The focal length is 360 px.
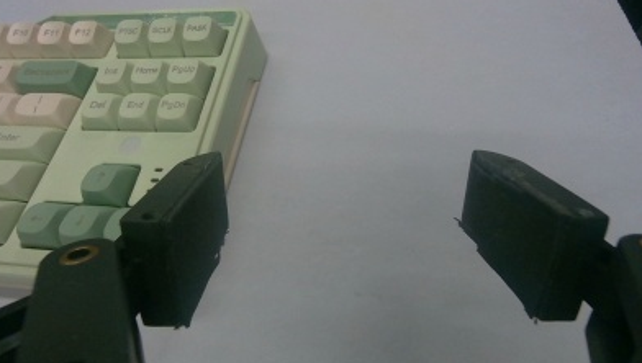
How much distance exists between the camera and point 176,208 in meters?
0.073

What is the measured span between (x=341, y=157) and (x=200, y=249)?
0.103 metres

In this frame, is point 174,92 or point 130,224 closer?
point 130,224

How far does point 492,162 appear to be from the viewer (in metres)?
0.091

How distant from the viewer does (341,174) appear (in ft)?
0.556

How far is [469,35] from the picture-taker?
0.683 feet

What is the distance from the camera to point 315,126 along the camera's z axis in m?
0.186

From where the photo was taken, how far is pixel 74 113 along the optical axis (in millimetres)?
168

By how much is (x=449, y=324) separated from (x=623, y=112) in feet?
0.446

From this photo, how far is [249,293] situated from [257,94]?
11.1 centimetres

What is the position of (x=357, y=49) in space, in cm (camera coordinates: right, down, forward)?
(2.2, -7.9, 21.1)

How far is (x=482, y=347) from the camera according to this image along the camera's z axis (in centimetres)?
12.8

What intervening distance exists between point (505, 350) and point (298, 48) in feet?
0.613

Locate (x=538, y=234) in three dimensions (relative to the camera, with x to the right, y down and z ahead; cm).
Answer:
(4.6, 1.1, 7.5)

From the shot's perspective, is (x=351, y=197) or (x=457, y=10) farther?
(x=457, y=10)

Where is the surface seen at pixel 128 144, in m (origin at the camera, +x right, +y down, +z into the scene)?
(-0.085, -0.016, 0.155)

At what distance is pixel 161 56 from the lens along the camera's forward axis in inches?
6.96

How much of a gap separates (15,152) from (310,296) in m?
0.144

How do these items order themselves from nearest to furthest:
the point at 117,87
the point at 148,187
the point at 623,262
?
the point at 623,262 → the point at 148,187 → the point at 117,87

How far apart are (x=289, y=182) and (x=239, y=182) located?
2.4 centimetres

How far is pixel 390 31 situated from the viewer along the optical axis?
216 millimetres

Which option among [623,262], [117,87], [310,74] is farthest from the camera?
[310,74]
